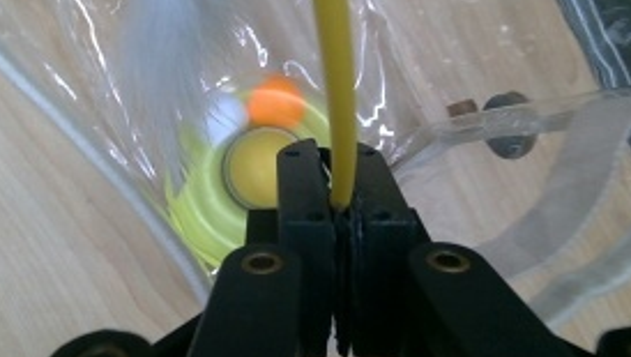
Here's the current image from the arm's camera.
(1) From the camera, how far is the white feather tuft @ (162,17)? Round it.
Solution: 12 inches
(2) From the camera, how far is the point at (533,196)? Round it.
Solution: 15 inches
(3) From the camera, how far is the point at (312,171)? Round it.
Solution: 4 inches
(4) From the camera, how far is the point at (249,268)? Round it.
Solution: 3 inches
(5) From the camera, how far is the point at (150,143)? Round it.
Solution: 12 inches
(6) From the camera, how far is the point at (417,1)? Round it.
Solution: 14 inches
